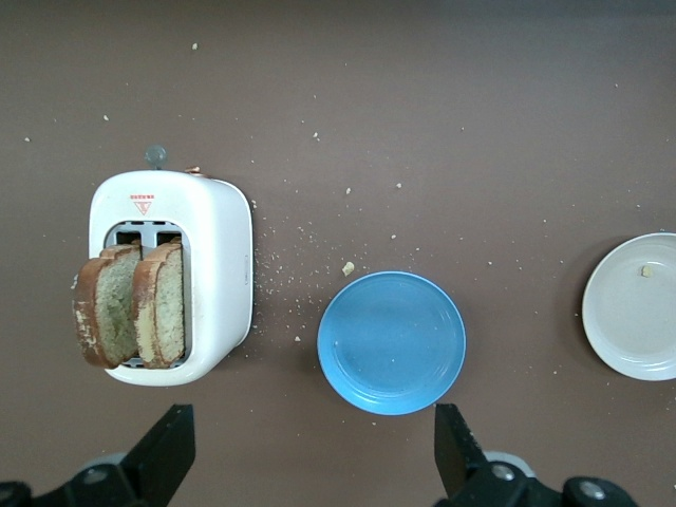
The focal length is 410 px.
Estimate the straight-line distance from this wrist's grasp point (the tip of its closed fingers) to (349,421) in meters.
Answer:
0.45

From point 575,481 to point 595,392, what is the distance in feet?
1.88

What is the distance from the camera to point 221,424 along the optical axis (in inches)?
23.13

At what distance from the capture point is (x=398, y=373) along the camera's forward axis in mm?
568

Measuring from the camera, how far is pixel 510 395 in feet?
1.87

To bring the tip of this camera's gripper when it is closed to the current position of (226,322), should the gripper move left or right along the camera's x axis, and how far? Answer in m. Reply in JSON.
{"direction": "left", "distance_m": 0.117}

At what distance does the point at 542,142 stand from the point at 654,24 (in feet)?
0.65

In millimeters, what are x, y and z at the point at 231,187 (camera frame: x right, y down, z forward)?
(-141, -90, 524)

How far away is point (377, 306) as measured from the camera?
556 mm

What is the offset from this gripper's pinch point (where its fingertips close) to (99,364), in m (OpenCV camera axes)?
(-0.200, 0.031, 0.189)

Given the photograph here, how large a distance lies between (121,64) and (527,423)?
743mm

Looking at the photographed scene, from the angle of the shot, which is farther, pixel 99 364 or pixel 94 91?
pixel 94 91

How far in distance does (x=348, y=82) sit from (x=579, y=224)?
36.2cm

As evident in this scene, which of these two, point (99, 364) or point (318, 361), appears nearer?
point (99, 364)

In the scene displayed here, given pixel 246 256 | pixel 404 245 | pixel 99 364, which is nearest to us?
pixel 99 364

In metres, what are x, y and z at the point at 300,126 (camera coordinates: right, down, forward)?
(-0.055, -0.176, 0.545)

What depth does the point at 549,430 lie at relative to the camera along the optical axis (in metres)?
0.57

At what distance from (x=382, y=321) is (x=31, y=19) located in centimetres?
61.7

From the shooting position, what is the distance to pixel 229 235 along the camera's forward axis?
456 mm

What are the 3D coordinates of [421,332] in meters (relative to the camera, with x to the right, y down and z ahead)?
(0.110, 0.101, 0.560)

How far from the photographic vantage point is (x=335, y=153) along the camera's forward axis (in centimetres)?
54.7

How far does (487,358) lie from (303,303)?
26.7 centimetres

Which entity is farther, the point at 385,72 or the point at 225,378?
the point at 225,378

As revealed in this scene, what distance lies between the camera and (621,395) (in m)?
0.56

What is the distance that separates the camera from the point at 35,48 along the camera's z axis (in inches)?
21.36

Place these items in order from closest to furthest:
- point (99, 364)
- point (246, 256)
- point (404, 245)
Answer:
point (99, 364) < point (246, 256) < point (404, 245)

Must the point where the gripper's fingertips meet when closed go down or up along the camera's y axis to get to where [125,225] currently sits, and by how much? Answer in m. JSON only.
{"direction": "up", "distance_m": 0.095}
